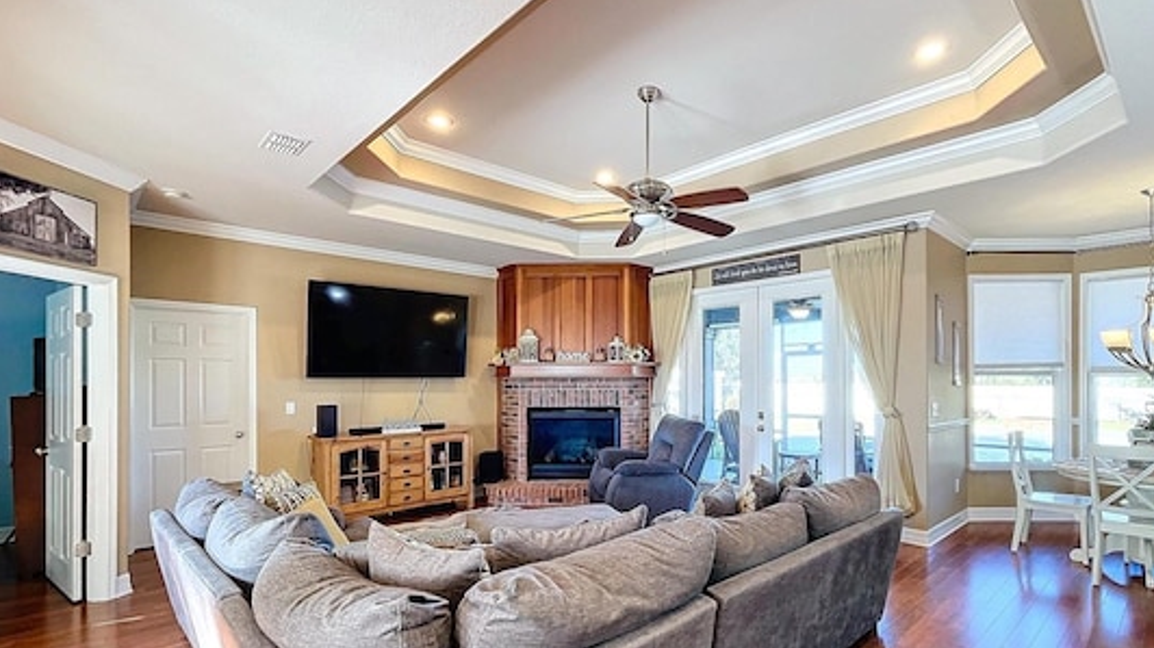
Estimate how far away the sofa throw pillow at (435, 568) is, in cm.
165.3
